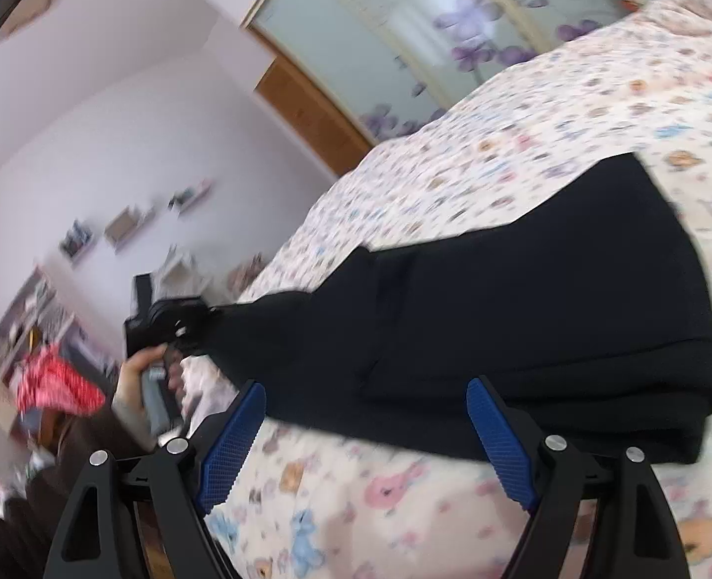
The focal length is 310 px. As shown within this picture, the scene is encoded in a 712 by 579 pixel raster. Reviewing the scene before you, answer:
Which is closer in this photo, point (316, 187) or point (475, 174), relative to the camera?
point (475, 174)

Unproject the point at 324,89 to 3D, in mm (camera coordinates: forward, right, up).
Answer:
(2187, -276, 1688)

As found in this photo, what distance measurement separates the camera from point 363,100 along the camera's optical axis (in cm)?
213.0

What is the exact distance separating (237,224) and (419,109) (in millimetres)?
1868

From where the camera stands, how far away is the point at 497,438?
0.079 meters

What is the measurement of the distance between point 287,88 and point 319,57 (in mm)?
1017

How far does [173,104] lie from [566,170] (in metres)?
3.509

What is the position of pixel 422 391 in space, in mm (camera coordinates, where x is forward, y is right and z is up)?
(179, 41, -63)

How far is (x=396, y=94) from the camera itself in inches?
77.93

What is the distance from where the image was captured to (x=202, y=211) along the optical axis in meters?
2.469

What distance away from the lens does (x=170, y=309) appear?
314mm

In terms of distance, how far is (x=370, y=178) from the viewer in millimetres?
995

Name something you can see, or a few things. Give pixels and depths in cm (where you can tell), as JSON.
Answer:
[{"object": "soft black pants", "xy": [541, 324]}, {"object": "cartoon-print bedsheet", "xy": [391, 499], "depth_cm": 14.0}]

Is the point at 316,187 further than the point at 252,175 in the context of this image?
Yes

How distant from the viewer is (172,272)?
1.981 metres

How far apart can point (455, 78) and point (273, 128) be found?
2255 millimetres

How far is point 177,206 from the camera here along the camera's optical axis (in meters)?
2.293

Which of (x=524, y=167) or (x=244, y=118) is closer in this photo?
(x=524, y=167)
